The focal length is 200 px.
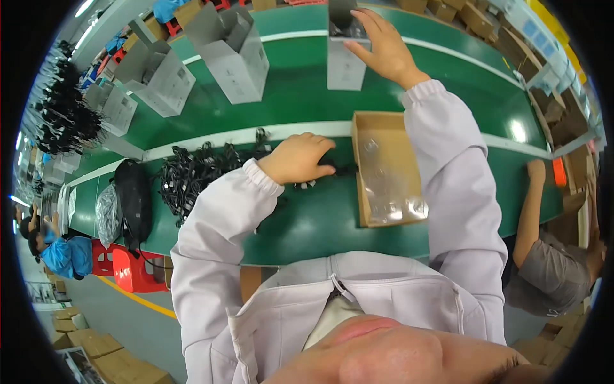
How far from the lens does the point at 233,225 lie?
0.778 feet

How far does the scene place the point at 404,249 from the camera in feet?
1.551

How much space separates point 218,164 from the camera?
388mm

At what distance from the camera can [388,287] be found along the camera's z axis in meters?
0.170

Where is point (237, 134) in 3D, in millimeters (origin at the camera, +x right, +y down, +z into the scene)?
(-198, -160, 467)

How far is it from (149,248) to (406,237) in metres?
0.759

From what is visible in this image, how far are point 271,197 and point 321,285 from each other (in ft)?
0.440

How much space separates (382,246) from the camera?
1.507 feet

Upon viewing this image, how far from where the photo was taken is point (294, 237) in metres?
0.432

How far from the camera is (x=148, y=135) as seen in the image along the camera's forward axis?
50.4cm

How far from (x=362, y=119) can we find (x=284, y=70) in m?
0.350

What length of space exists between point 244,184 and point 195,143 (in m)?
0.355

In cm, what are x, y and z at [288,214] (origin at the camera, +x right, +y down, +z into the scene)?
(-5.6, 4.2, 43.1)

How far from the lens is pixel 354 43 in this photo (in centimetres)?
22.4

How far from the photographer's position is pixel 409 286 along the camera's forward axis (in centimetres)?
15.8

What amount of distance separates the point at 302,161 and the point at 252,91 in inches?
12.08

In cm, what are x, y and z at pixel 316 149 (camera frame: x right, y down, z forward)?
(0.5, -7.5, 31.3)
